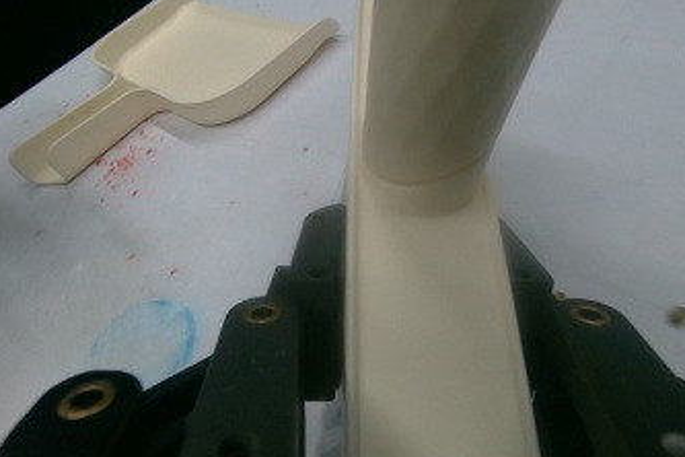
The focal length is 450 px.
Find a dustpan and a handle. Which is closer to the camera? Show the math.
Dustpan: at (198, 60), depth ≈ 30.5 cm
Handle: at (64, 147), depth ≈ 25.2 cm
Depths: 25.2 < 30.5
Closer to the camera: handle
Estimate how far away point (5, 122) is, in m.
0.333
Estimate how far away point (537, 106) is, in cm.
19.8
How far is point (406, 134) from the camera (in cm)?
7.9
